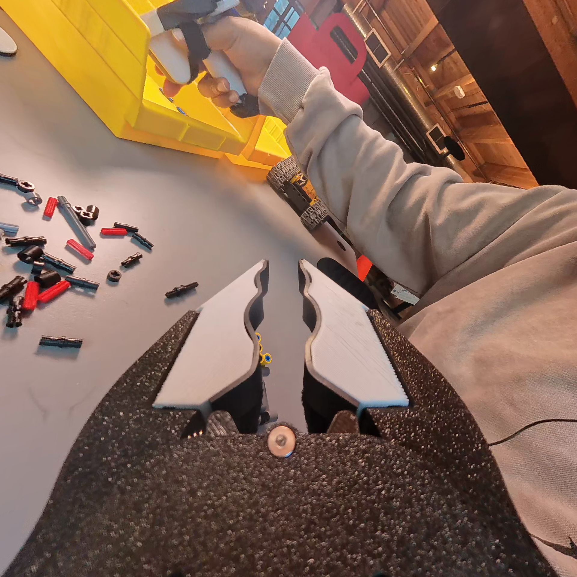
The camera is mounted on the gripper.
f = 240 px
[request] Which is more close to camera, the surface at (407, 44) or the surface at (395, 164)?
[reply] The surface at (395, 164).
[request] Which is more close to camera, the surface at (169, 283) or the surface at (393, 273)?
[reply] The surface at (169, 283).
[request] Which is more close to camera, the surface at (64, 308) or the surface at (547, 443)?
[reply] The surface at (64, 308).
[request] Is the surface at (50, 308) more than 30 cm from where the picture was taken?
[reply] No.
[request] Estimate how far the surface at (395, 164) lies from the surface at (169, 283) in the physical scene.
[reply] ~38.5 cm.
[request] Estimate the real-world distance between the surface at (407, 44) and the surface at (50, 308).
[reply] ~739.2 cm.
